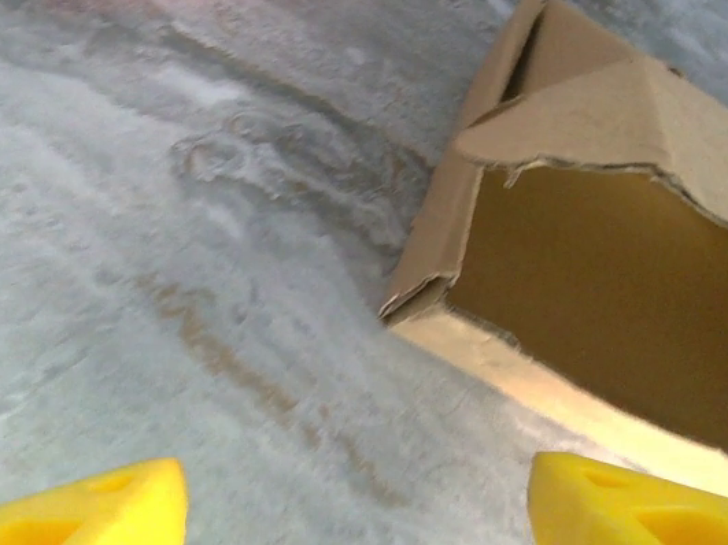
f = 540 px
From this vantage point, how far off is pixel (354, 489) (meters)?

0.187

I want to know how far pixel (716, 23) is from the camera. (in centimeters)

40.5

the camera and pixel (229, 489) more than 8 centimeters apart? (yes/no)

Yes.

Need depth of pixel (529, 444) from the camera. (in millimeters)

219

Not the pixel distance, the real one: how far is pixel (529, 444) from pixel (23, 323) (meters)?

0.192

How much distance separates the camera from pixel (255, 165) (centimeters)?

22.4

